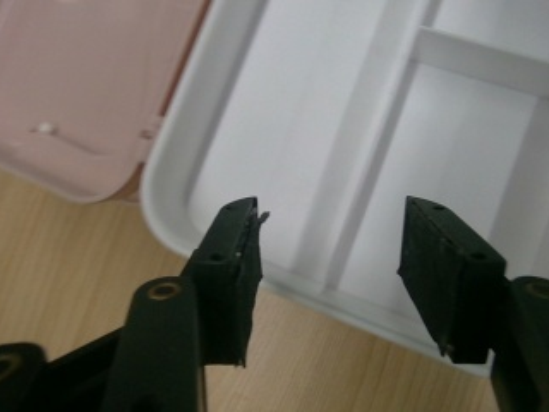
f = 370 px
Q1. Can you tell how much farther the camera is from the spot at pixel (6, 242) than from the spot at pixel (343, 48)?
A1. about 14.5 cm

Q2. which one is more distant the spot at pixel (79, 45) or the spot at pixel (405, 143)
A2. the spot at pixel (79, 45)

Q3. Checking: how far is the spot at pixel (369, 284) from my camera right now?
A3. about 15.5 cm

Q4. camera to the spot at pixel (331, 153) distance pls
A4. about 15.9 cm

